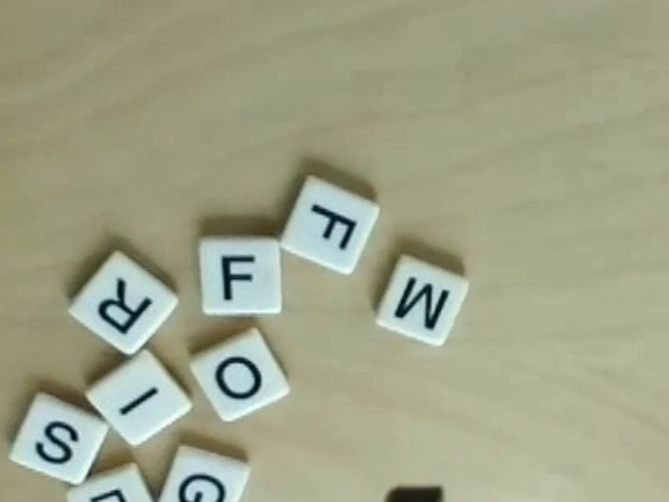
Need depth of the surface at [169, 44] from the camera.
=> 28.7 cm
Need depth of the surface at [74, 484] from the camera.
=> 31.5 cm
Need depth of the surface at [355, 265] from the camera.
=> 29.7 cm
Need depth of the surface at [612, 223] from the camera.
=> 29.9 cm
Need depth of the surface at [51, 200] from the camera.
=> 29.7 cm
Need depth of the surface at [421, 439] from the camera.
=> 31.5 cm
